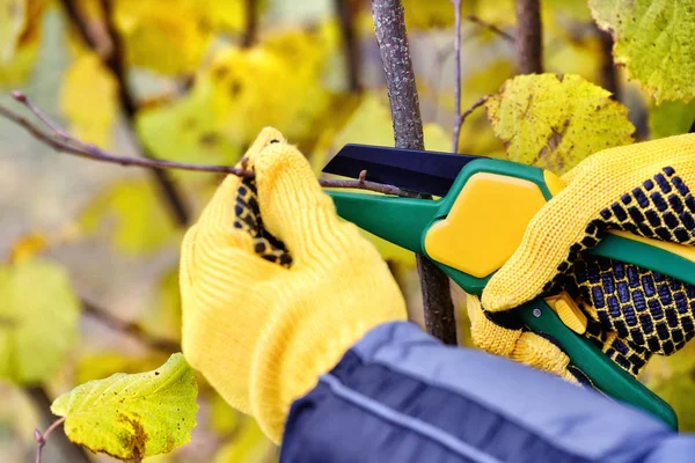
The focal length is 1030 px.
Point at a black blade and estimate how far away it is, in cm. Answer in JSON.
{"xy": [400, 167], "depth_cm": 53.5}
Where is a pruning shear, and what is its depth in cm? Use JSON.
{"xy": [494, 239], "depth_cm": 51.7}
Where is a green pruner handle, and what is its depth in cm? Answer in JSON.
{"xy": [595, 364], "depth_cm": 52.0}
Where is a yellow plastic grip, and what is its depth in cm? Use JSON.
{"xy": [484, 223], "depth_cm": 51.4}
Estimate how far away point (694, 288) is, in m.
0.507
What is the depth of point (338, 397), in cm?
44.8
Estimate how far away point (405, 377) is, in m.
0.447
